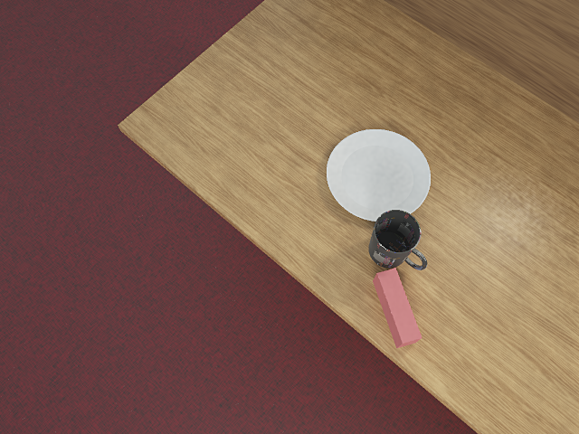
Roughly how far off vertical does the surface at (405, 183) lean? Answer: 90 degrees.
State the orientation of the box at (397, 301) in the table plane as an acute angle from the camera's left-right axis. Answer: 74 degrees.
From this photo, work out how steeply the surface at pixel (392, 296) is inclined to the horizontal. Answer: 1 degree.
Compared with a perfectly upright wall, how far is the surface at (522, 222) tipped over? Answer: 90 degrees.
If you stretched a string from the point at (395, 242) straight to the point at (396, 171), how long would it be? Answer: 174mm.
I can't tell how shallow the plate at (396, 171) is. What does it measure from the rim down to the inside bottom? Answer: 15mm.
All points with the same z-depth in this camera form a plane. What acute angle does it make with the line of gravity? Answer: 67 degrees.
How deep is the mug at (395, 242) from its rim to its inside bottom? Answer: 105mm.
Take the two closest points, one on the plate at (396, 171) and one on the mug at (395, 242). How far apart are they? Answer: 14mm.
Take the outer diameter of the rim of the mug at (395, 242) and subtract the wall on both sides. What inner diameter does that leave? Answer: 87mm.
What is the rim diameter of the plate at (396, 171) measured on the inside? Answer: 228mm.
